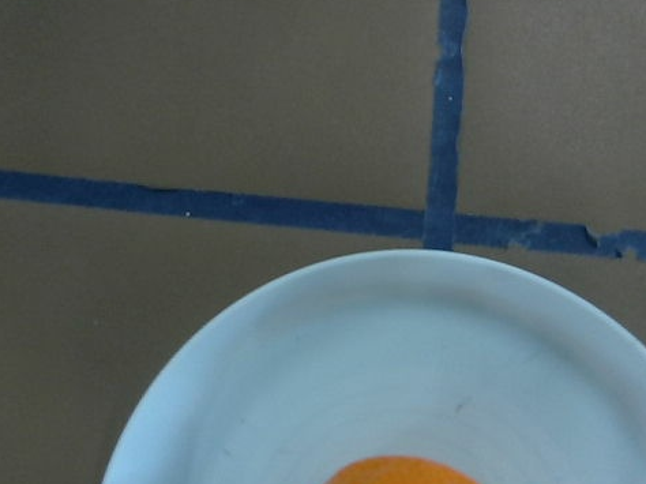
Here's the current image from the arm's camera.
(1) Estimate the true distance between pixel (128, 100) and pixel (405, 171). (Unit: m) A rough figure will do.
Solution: around 0.10 m
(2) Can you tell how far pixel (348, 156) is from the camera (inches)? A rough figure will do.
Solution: around 8 in
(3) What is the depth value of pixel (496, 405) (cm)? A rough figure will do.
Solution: around 20 cm
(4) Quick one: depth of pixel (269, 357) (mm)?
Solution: around 195 mm
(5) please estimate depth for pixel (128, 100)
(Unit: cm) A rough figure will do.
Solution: around 22 cm
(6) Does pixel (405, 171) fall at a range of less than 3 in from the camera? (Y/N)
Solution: N
